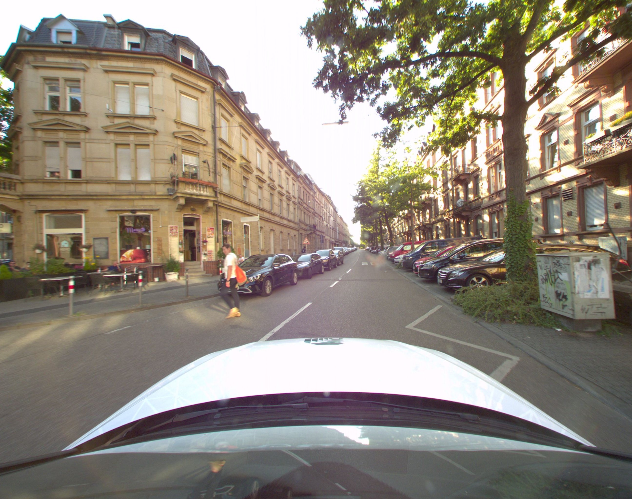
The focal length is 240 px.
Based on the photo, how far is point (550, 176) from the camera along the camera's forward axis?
1354 cm

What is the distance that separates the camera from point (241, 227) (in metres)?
18.6

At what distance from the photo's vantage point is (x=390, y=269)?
17639 millimetres

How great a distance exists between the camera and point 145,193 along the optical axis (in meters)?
13.1

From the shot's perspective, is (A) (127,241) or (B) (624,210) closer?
(B) (624,210)

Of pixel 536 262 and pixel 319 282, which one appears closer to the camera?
pixel 536 262

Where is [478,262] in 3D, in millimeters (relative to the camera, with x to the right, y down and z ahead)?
(5098, 466, 7617)

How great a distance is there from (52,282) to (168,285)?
403 centimetres

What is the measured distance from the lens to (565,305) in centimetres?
386

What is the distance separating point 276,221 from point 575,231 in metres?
22.5

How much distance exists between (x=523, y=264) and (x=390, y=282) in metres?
5.73

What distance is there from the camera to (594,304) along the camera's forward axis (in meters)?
3.75

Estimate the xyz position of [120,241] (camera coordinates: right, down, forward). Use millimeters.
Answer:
(-11309, -389, 13392)

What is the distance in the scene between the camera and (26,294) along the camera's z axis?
30.1 feet

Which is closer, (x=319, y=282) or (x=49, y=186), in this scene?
(x=319, y=282)

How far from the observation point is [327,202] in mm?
66545

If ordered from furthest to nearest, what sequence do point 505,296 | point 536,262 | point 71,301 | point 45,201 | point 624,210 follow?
point 45,201 > point 624,210 > point 71,301 > point 505,296 > point 536,262

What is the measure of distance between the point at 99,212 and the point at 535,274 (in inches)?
725

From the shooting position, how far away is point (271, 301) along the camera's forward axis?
7.47 metres

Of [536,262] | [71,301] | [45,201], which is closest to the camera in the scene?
[536,262]

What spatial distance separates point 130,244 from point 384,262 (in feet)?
72.0

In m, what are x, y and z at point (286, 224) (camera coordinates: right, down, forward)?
(-4.22, -2.88, 29.32)

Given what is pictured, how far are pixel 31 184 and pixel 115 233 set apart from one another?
4.72 metres
